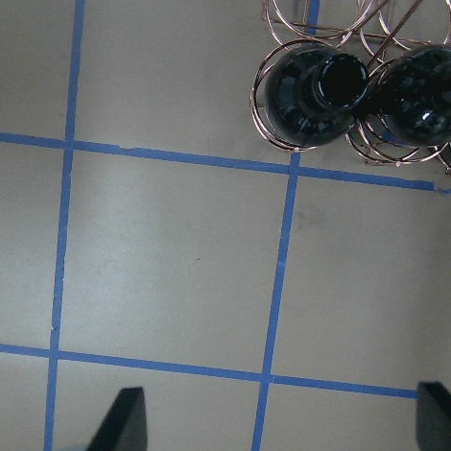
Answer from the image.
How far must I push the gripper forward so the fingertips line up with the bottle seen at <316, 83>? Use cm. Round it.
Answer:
~8 centimetres
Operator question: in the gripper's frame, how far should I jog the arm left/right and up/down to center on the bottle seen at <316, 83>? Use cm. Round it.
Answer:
right 2 centimetres / up 12 centimetres
